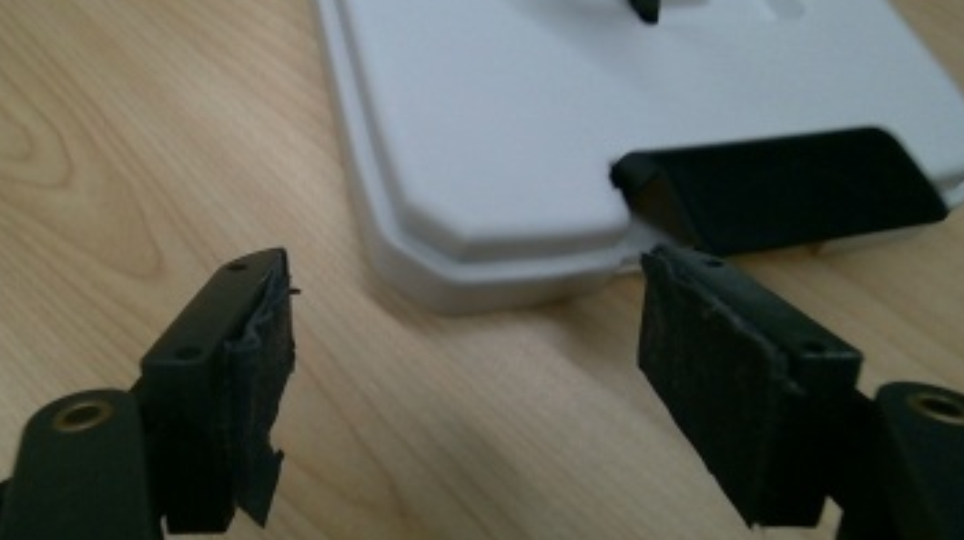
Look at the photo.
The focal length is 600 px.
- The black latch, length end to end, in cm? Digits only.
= 7
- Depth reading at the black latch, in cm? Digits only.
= 13
